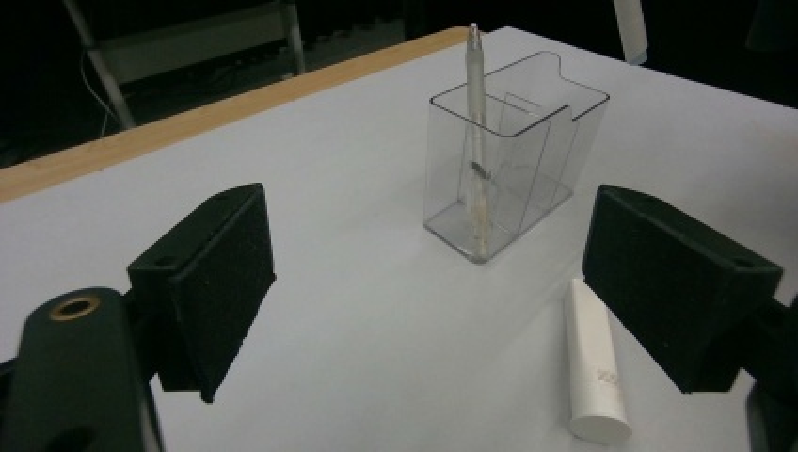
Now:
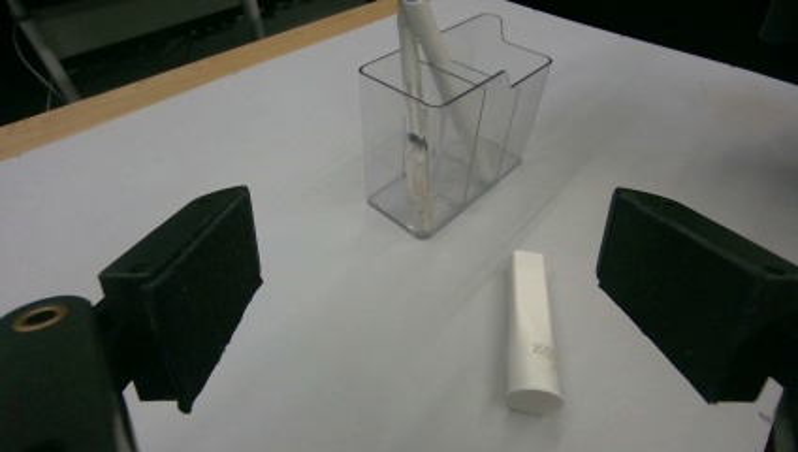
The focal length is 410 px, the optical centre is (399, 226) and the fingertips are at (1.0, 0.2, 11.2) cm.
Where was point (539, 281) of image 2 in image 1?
[600, 310]
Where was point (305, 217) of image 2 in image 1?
[361, 238]
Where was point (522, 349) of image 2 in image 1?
[587, 375]
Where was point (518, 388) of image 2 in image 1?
[585, 415]
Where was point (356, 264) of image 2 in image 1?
[413, 285]
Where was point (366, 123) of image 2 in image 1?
[429, 150]
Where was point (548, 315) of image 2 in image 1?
[611, 343]
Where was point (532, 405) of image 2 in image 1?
[600, 433]
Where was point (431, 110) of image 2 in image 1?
[501, 140]
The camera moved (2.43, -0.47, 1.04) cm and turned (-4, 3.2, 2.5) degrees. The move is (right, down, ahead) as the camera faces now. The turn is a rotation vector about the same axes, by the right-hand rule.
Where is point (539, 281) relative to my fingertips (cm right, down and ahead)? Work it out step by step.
Match in image 1: (600, 310)
Lens distortion: small
Without the rotation = (600, 310) rotated by (4, -3.2, -2.5) degrees = (573, 271)
Disparity in x = 573 - 539 = 34 px
Pixels from centre = 573 - 399 = 174 px
Depth = (focal length · move right - pixels from centre · move ahead) / disparity = (410 · 2.43 - 174 · 1.04) / 34 = (996.3 - 180.96) / 34 = 815.34 / 34 = 24.0 cm
Right of the camera = (x - centre x) · depth / focal length = (539 - 399) · 24.0 / 410 = 8.2 cm
Down from the camera = (y - centre y) · depth / focal length = (281 - 226) · 24.0 / 410 = 3.2 cm
Offset = (right, down, depth) - fingertips = (8.2, 3.2, 24.0) - (1.0, 0.2, 11.2) = (7.2, 3.0, 12.8) cm
Between the fingers? no
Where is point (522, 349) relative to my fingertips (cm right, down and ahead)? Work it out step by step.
Match in image 1: (587, 375)
Lens distortion: small
Without the rotation = (587, 375) rotated by (4, -3.2, -2.5) degrees = (562, 333)
Disparity in x = 562 - 522 = 40 px
Pixels from centre = 562 - 399 = 163 px
Depth = (focal length · move right - pixels from centre · move ahead) / disparity = (410 · 2.43 - 163 · 1.04) / 40 = (996.3 - 169.52) / 40 = 826.78 / 40 = 20.7 cm
Right of the camera = (x - centre x) · depth / focal length = (522 - 399) · 20.7 / 410 = 6.2 cm
Down from the camera = (y - centre y) · depth / focal length = (349 - 226) · 20.7 / 410 = 6.2 cm
Offset = (right, down, depth) - fingertips = (6.2, 6.2, 20.7) - (1.0, 0.2, 11.2) = (5.2, 6.0, 9.5) cm
Between the fingers? no
